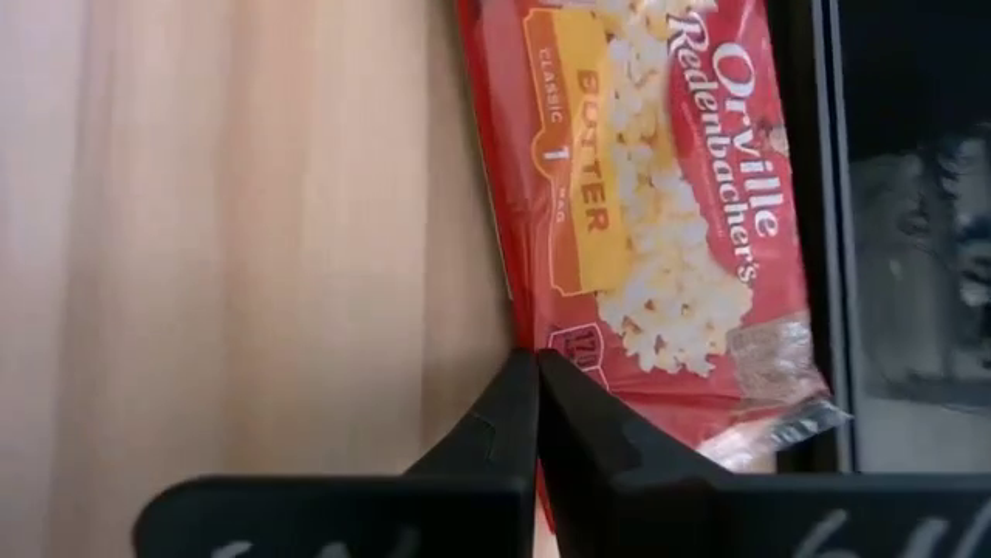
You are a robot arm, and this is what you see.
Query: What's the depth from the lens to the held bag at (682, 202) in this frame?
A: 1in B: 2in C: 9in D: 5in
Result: D
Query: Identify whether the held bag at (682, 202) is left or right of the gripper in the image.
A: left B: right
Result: B
